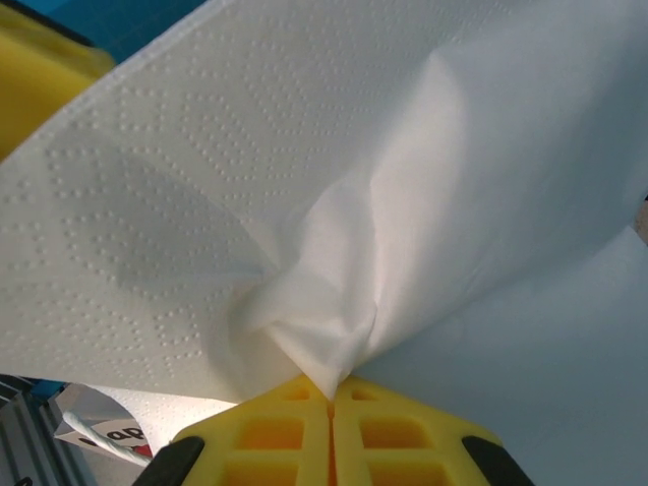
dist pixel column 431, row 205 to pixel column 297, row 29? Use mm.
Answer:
46 mm
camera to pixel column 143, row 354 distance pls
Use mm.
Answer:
76 mm
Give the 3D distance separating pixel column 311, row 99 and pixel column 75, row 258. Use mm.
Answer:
50 mm
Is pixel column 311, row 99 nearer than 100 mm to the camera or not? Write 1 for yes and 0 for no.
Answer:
1
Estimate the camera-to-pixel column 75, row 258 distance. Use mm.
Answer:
63 mm
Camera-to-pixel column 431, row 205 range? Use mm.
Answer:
91 mm
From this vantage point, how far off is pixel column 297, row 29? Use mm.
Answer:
70 mm
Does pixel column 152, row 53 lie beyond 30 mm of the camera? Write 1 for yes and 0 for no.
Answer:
1
